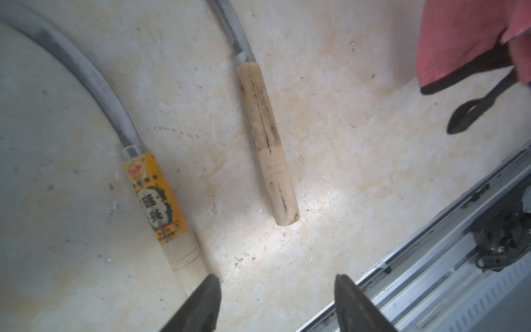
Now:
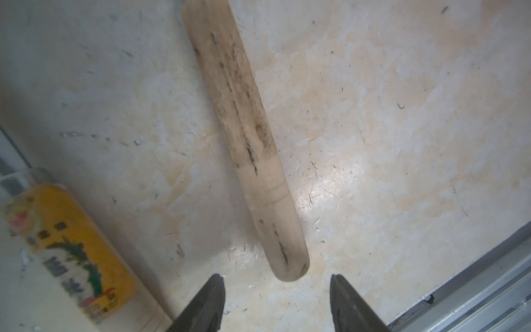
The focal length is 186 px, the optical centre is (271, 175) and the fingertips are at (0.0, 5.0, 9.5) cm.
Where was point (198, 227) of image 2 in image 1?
[228, 192]
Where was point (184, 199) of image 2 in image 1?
[221, 173]
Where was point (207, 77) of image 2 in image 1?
[247, 101]
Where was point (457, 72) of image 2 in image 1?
[384, 109]
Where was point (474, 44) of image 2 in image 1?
[392, 95]
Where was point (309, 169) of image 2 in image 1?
[299, 160]
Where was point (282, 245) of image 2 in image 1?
[283, 198]
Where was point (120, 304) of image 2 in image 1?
[180, 232]
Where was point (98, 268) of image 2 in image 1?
[171, 206]
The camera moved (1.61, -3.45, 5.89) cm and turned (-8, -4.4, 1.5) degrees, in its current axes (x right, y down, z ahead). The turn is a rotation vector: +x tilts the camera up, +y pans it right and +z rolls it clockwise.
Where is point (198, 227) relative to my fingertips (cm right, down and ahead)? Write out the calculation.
Same point in image 1: (228, 192)
Lens distortion: small
Corrected for the turn = (228, 192) rotated by (8, 4.4, -1.5) degrees = (243, 167)
Disparity in y = 167 − 227 = -60 px
Pixels from centre = 167 − 175 = -8 px
Depth = (focal length × move down − pixels from centre × move ahead) ÷ disparity = (186 × (-3.45) − (-8) × 5.89) ÷ (-60) = (-641.7 − (-47.12)) ÷ (-60) = -594.58 ÷ (-60) = 9.9 cm
Right of the camera ≈ -3.9 cm
Down from the camera ≈ 2.6 cm
Offset = (right, down, depth) − fingertips = (-3.9, 2.6, 9.9) − (0.0, 5.0, 9.5) = (-3.9, -2.4, 0.4) cm
Between the fingers? no
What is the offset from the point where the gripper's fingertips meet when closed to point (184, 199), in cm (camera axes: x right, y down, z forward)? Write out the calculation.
Same point in image 1: (221, 173)
Lens distortion: small
Corrected for the turn = (221, 173) rotated by (8, 4.4, -1.5) degrees = (235, 148)
Disparity in x = 235 − 184 = 51 px
Pixels from centre = 235 − 271 = -36 px
Depth = (focal length × move right − pixels from centre × move ahead) ÷ disparity = (186 × 1.61 − (-36) × 5.89) ÷ 51 = (299.46 − (-212.04)) ÷ 51 = 511.5 ÷ 51 = 10.0 cm
Right of the camera = (x − centre x) × depth ÷ focal length = (184 − 271) × 10.0 ÷ 186 = -4.7 cm
Down from the camera = (y − centre y) × depth ÷ focal length = (199 − 175) × 10.0 ÷ 186 = 1.3 cm
Offset = (right, down, depth) − fingertips = (-4.7, 1.3, 10.0) − (0.0, 5.0, 9.5) = (-4.7, -3.7, 0.5) cm
Between the fingers? no
